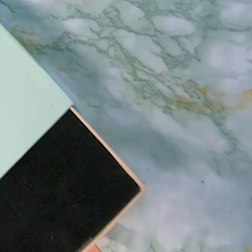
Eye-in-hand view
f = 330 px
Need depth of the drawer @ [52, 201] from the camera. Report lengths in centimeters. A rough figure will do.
~16cm.
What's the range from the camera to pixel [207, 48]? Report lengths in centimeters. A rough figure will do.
~21cm.
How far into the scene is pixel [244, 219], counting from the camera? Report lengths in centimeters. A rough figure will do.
~20cm.
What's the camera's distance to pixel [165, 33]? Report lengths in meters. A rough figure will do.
~0.21m.
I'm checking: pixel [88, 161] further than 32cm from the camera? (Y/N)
N.
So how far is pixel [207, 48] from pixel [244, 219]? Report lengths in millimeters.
~91mm.
